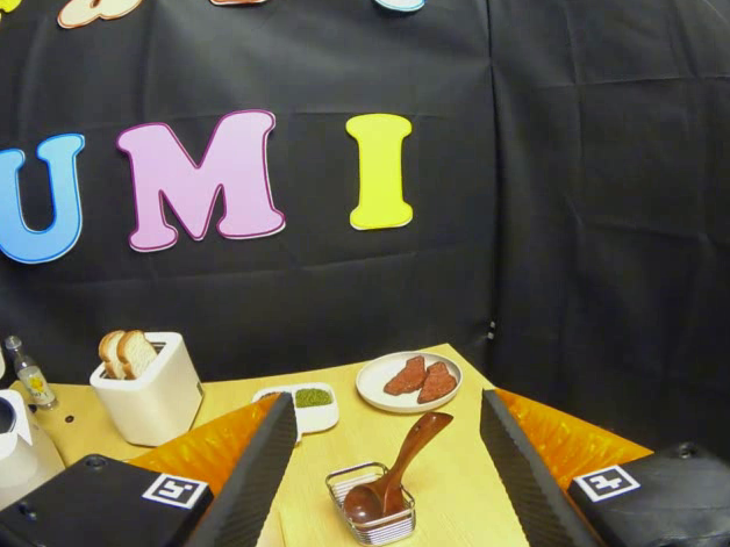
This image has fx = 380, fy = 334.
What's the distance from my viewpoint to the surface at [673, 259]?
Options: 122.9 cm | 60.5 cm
60.5 cm
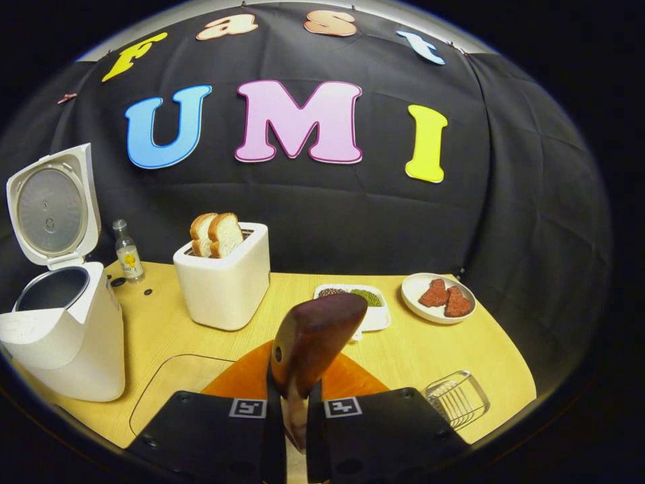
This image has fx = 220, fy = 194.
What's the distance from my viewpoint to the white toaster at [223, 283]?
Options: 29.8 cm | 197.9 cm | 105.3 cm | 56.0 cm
29.8 cm
